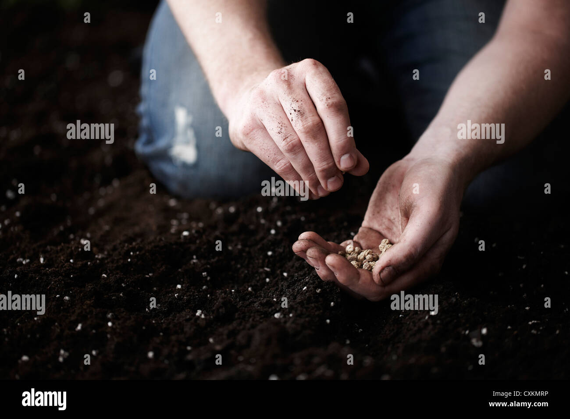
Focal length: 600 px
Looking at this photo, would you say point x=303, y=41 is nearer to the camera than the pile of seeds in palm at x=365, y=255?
No

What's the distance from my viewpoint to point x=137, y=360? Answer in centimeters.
Roughly 47.5 centimeters

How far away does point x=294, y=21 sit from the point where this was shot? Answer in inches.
Roughly 29.7 inches

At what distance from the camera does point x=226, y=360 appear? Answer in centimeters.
Roughly 46.7 centimeters

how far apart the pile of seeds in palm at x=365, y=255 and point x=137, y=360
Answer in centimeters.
Roughly 20.9 centimeters

